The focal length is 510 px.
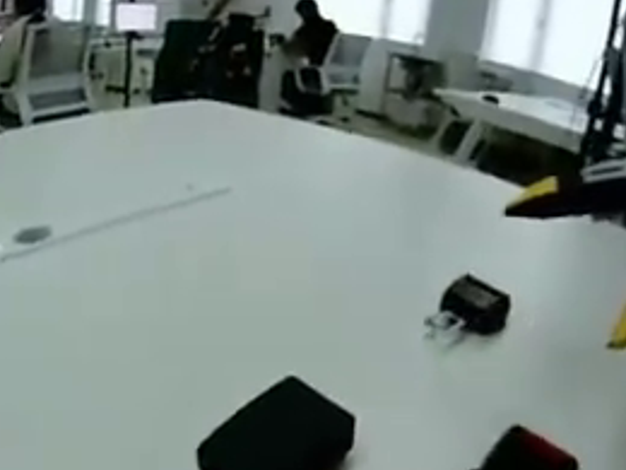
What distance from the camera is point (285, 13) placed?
5398 millimetres

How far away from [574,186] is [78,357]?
354mm

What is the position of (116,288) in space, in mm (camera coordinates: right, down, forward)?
(-155, 40, 381)

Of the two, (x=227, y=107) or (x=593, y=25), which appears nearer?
(x=227, y=107)

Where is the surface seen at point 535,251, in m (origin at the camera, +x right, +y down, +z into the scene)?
(0.253, 0.015, 0.543)

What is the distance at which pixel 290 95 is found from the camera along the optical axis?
4427 mm

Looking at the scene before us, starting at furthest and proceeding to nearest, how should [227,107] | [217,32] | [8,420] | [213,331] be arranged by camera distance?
1. [217,32]
2. [227,107]
3. [213,331]
4. [8,420]

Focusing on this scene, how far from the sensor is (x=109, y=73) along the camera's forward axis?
3718mm

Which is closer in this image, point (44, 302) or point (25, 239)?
point (44, 302)

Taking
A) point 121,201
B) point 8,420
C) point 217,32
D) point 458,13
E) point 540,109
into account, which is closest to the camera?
point 8,420

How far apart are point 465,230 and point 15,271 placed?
46.9 centimetres

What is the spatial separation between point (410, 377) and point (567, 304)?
21.2cm

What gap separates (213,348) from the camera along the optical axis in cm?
32.6

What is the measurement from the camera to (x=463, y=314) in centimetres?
37.9

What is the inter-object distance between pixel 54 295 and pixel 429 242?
36.6cm

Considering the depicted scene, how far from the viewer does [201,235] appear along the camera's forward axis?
0.482 meters

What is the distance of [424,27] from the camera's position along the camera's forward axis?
4514mm

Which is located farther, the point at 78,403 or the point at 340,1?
the point at 340,1

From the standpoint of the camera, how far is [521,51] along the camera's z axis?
4.039 m

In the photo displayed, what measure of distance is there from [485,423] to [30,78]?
2.677m

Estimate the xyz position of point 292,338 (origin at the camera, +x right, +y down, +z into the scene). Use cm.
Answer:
(-1.4, 7.1, 34.6)

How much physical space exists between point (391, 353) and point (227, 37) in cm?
317.3

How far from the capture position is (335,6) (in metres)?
4.989
